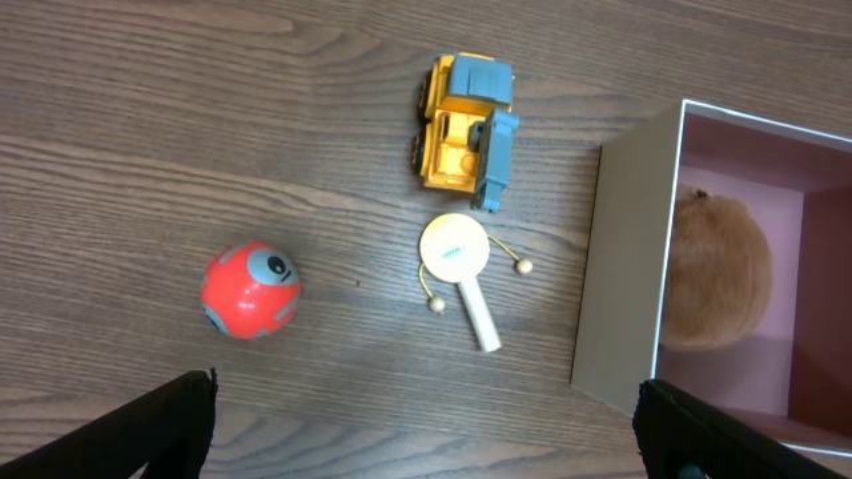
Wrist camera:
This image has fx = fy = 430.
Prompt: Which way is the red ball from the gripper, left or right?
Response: Left

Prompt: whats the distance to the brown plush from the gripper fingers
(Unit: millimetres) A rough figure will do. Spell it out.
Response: Two hundred forty-five millimetres

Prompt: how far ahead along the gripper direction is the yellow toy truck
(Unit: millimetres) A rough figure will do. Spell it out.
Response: One hundred ninety-nine millimetres

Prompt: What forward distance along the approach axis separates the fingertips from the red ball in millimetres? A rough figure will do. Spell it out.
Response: One hundred thirty-nine millimetres

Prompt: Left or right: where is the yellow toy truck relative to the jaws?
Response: Right

